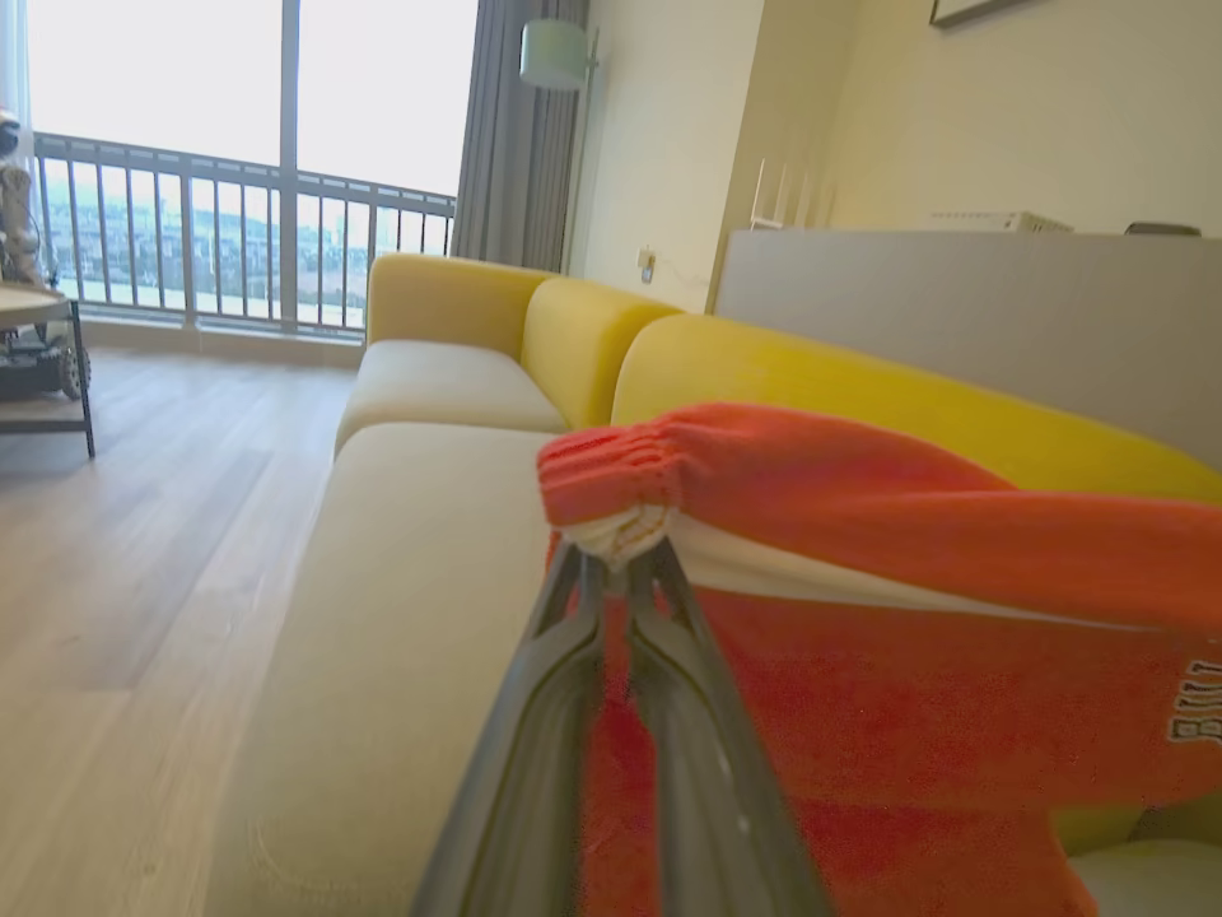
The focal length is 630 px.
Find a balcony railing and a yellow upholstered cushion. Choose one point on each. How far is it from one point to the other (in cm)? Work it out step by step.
Balcony railing: at (167, 237), depth ≈ 266.2 cm
Yellow upholstered cushion: at (698, 361), depth ≈ 106.4 cm
Offset in the image plane ≈ 218.7 cm
Depth offset = 266.2 - 106.4 = 159.8 cm
Straight-line distance = sqrt(offset in the image plane^2 + depth offset^2) = sqrt(218.7^2 + 159.8^2) = 270.9 cm
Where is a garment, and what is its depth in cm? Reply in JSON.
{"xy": [1156, 704], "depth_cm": 17.2}
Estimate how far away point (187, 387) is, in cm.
230.5
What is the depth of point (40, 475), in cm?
150.5
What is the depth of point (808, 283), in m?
1.225
